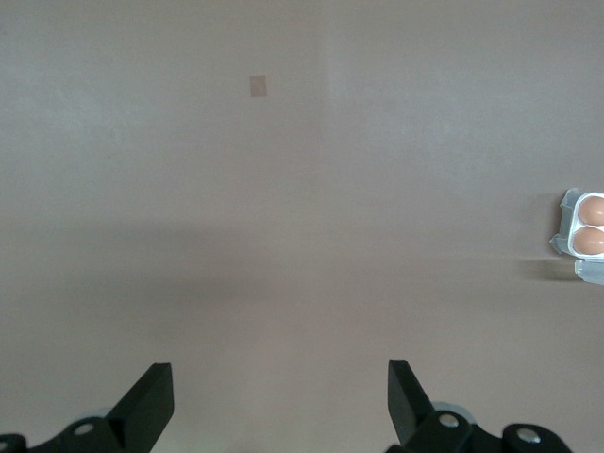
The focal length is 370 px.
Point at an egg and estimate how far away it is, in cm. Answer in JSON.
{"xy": [588, 243], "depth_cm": 52.7}
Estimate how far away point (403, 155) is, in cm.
55.5
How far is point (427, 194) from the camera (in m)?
0.565
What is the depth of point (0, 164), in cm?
55.6
